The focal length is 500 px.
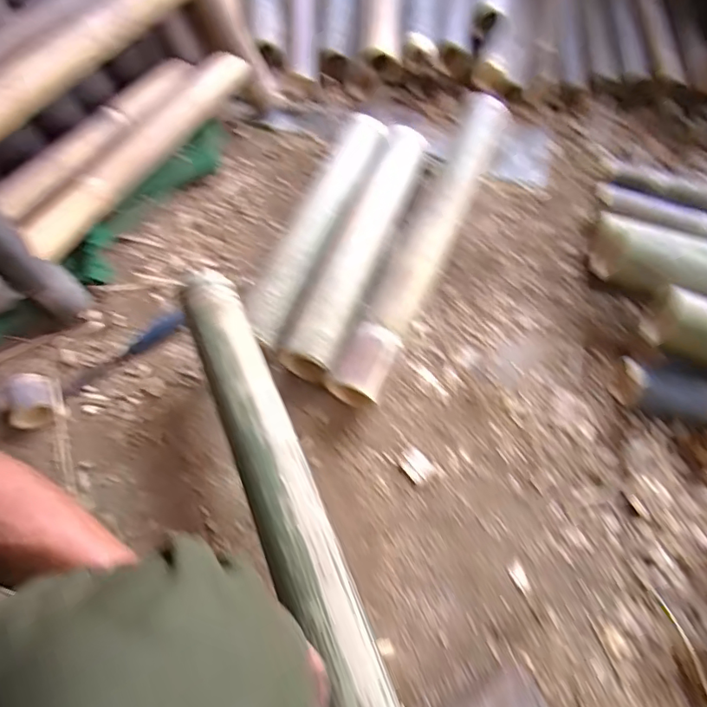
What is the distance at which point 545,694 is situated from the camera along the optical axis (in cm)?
55.8

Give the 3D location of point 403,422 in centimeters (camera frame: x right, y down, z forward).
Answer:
(7.0, 9.6, 69.9)

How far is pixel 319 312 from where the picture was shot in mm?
698

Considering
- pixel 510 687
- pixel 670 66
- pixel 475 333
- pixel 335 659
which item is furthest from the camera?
pixel 670 66

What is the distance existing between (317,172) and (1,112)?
46.3cm

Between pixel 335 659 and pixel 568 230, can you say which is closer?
pixel 335 659

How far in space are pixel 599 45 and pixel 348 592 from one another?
1.413 metres

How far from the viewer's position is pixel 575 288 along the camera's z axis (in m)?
0.830

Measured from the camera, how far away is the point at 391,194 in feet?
2.746

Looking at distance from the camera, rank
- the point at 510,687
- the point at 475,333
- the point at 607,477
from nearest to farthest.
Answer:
the point at 510,687 < the point at 607,477 < the point at 475,333

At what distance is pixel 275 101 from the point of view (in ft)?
3.182

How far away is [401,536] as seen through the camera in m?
0.632

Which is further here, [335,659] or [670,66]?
[670,66]

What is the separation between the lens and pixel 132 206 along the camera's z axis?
855mm

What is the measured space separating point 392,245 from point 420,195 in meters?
0.125

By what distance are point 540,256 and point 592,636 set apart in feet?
1.863

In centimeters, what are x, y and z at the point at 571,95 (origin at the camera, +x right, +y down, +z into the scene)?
(43.5, -51.5, 99.7)

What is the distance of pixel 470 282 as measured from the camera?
82.2 centimetres

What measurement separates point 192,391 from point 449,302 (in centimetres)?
41.7

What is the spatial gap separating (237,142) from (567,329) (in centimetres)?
69.2

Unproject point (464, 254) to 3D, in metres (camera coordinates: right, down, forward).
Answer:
(0.187, -0.167, 0.839)

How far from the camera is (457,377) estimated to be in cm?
73.4

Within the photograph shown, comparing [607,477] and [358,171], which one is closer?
[607,477]
